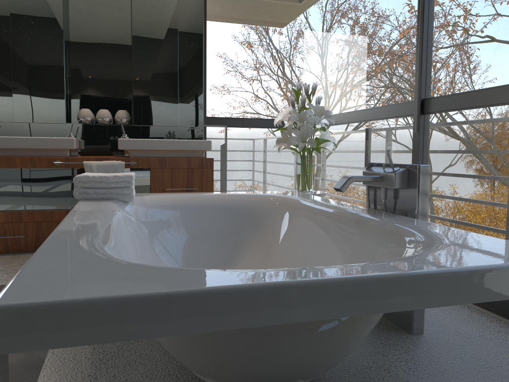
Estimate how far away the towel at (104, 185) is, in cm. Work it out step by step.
Edges: (74, 185), (134, 185)
True span ≈ 33.2 cm
Span in pixels = 134 - 74 = 60 px
Focal length ≈ 440 px
Depth = focal length × true span / span in pixels = 440 × 33.2 / 60 = 243.5 cm
